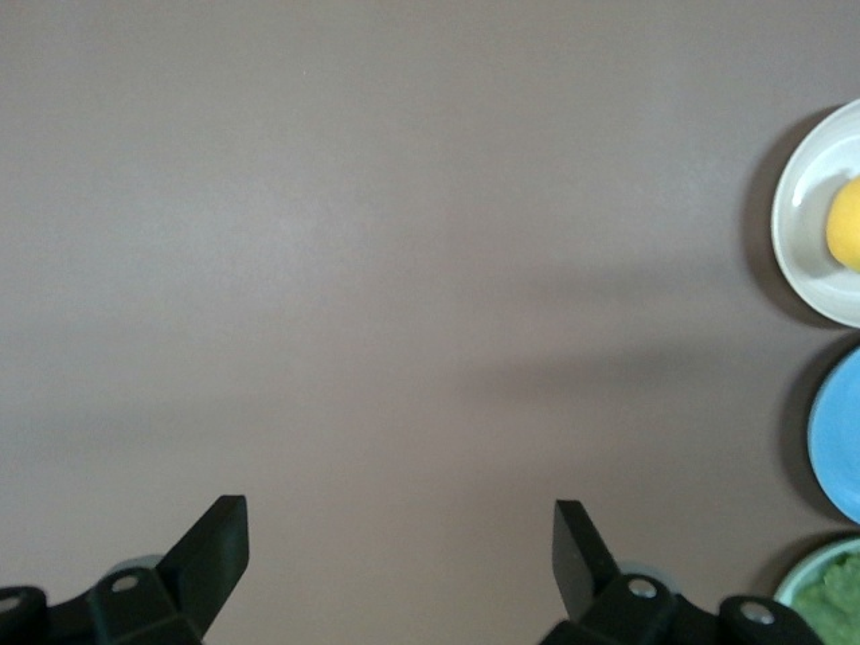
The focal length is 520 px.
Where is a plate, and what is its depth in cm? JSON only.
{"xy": [823, 164], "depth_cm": 44.4}
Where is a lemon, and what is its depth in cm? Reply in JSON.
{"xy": [840, 215], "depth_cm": 42.3}
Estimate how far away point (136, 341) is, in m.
0.479
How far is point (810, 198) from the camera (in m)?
0.448
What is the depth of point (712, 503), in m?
0.497
